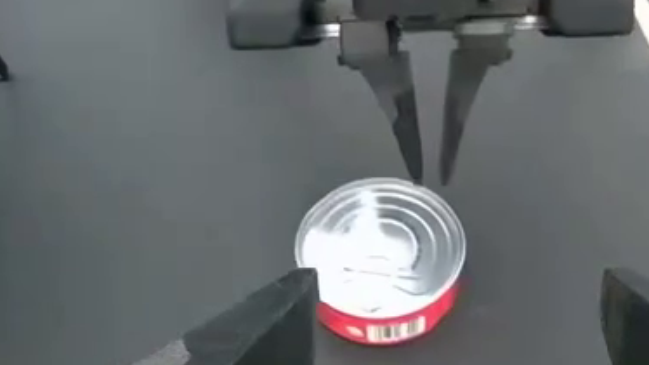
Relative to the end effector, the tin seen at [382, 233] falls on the left.
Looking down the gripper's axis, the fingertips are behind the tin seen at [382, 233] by 18cm.
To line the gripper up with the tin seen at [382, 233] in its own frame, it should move 2cm to the left and 6cm down.
